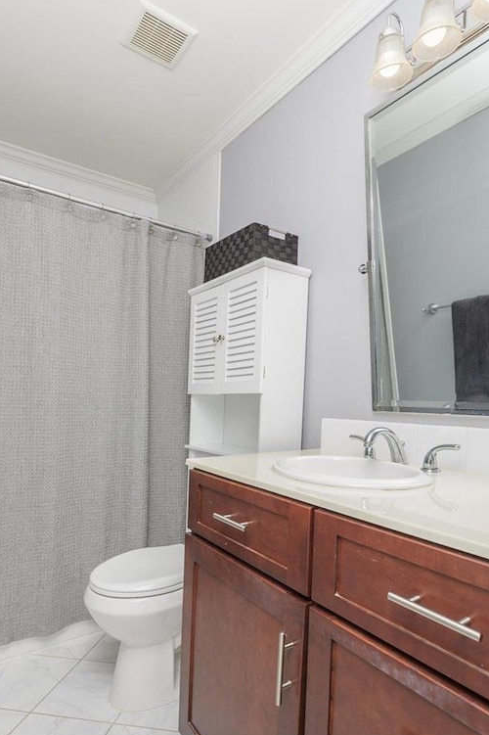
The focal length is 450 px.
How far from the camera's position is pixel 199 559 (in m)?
1.12

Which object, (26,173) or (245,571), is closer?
(245,571)

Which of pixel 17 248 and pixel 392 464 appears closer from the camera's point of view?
pixel 392 464

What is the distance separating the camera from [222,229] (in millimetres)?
2344

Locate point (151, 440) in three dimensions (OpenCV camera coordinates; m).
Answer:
(-0.44, 0.35, 2.14)

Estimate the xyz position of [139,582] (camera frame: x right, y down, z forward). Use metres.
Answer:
(-0.33, 0.68, 1.41)

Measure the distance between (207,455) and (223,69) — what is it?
1602 millimetres

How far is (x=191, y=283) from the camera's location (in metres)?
2.30

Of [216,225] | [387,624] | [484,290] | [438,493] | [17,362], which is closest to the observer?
[387,624]

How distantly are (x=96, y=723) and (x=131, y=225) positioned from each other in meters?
1.92

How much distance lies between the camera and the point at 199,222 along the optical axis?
2.54m

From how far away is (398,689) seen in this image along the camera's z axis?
1.95 feet

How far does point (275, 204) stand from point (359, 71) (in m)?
0.55

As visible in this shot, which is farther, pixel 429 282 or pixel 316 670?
pixel 429 282

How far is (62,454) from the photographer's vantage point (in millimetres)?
1907

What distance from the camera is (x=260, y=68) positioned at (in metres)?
1.92

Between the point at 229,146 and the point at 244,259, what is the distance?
0.88 meters

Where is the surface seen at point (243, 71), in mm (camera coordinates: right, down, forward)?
(-1, -1202, 1935)

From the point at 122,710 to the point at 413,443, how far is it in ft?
4.20

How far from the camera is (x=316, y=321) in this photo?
5.48 ft

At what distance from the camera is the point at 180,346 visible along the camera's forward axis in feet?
7.34

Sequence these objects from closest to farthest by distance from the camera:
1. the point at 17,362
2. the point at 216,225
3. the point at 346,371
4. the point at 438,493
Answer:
the point at 438,493 → the point at 346,371 → the point at 17,362 → the point at 216,225

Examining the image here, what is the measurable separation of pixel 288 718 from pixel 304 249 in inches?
58.2
